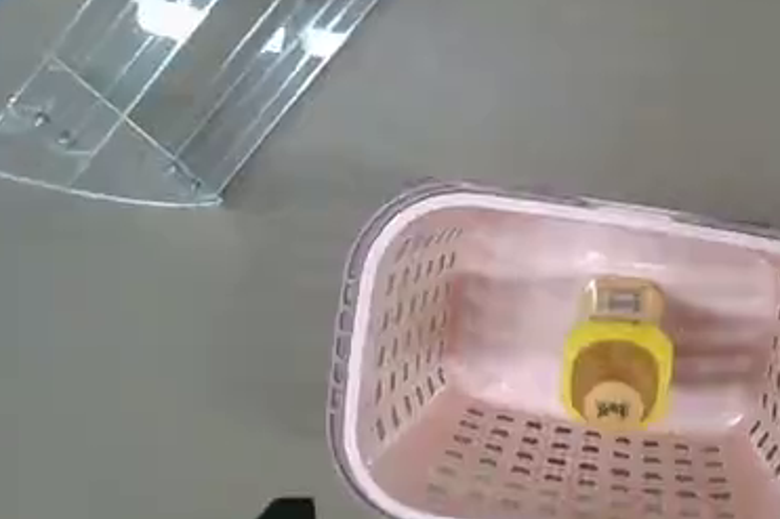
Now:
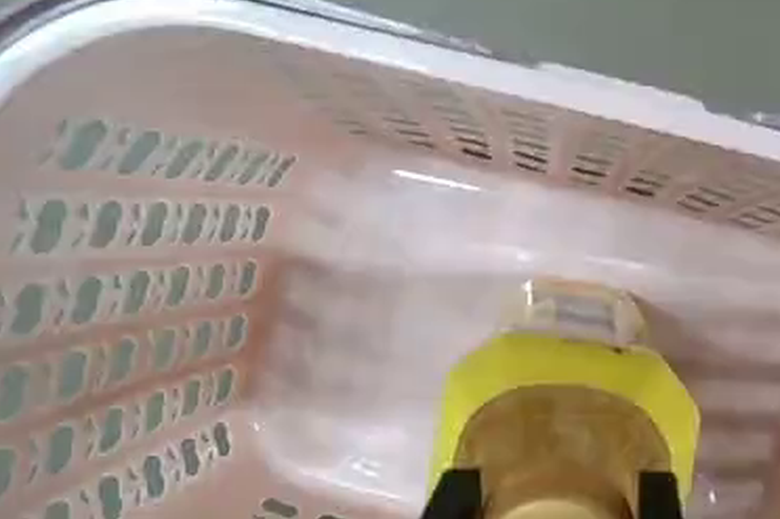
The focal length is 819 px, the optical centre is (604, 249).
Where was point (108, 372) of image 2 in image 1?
[404, 345]
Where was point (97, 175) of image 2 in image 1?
[405, 258]
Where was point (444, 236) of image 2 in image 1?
[551, 256]
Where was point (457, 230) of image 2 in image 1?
[558, 252]
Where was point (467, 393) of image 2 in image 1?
[579, 345]
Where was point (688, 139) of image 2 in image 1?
[664, 231]
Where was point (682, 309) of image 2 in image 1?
[690, 288]
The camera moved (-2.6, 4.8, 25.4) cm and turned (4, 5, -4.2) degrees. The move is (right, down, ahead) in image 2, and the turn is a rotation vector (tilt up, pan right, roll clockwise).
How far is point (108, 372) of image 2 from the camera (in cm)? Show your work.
Match in image 1: (404, 345)
Lens distortion: small
With the camera's turn undone = (404, 345) rotated by (-4, -5, 4.2) degrees = (315, 389)
Disparity in x = 315 - 108 = 207 px
Pixels from centre = 315 - 604 = -289 px
Depth = (focal length * move right - pixels from centre * move ahead) / disparity = (819 * (-2.6) - (-289) * 25.4) / 207 = (-2129.4 - (-7340.6)) / 207 = 5211.2 / 207 = 25.2 cm
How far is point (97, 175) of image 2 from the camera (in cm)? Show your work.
Match in image 1: (405, 258)
Lens distortion: small
With the camera's turn undone = (405, 258) rotated by (-4, -5, 4.2) degrees = (325, 299)
Disparity in x = 325 - 97 = 228 px
Pixels from centre = 325 - 604 = -279 px
Depth = (focal length * move right - pixels from centre * move ahead) / disparity = (819 * (-2.6) - (-279) * 25.4) / 228 = (-2129.4 - (-7086.6)) / 228 = 4957.2 / 228 = 21.7 cm
